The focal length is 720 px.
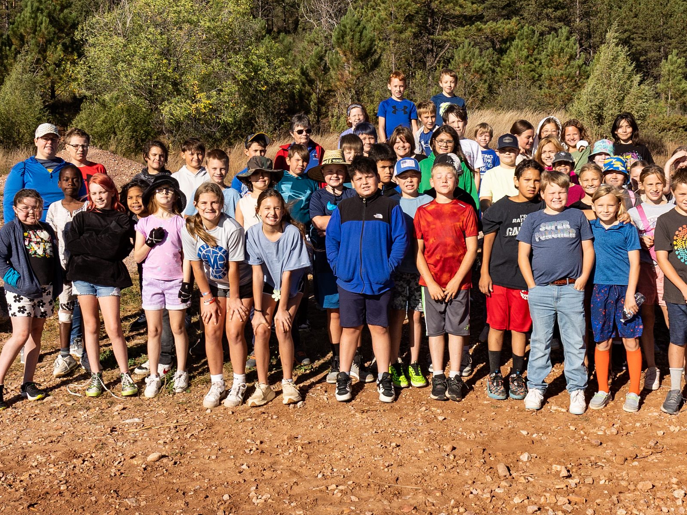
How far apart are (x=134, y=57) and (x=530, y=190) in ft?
72.2

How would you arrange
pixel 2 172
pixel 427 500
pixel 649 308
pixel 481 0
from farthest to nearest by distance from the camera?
pixel 481 0
pixel 2 172
pixel 649 308
pixel 427 500

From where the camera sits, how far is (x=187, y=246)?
5.49m

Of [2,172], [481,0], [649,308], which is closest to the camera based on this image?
[649,308]

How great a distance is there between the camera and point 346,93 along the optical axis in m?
26.2

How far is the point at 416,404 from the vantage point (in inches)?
215

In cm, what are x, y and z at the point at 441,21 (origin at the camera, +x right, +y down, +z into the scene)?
(502, -1211, 3684)

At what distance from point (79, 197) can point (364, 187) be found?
8.22ft

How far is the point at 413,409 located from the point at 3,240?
3.30 metres

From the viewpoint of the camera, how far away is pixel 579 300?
4979 millimetres

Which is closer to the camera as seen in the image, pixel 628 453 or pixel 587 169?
pixel 628 453

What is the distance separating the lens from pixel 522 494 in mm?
4040

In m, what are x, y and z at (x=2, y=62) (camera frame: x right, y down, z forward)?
(-13.78, -7.93, 31.30)

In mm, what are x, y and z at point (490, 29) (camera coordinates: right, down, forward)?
(7479, -11626, 36271)

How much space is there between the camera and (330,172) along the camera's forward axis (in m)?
5.91

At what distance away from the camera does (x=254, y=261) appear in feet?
17.8

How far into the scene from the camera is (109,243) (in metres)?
5.72

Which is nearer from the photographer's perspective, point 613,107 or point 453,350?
point 453,350

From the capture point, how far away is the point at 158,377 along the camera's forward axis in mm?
5959

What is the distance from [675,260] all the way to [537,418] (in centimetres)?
149

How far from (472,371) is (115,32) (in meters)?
23.6

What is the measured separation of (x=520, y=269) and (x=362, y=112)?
3.27 m

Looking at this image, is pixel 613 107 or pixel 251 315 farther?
pixel 613 107
